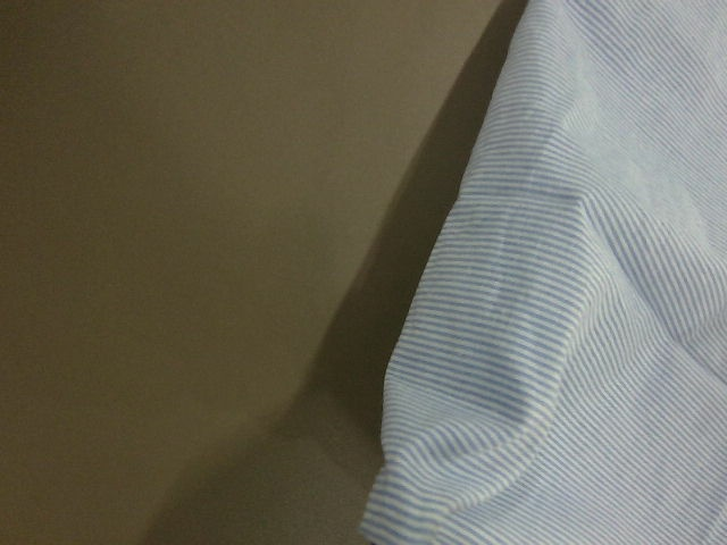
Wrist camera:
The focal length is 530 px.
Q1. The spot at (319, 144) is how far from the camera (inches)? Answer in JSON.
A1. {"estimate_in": 7.9}

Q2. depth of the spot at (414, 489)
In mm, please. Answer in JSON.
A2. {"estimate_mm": 152}

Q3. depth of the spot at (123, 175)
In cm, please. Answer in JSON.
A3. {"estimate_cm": 18.0}

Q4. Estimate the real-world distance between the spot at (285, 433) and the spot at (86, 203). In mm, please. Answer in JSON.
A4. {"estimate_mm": 106}

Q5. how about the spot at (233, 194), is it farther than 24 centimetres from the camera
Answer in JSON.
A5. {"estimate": false}

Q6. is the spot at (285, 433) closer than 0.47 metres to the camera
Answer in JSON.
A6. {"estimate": true}

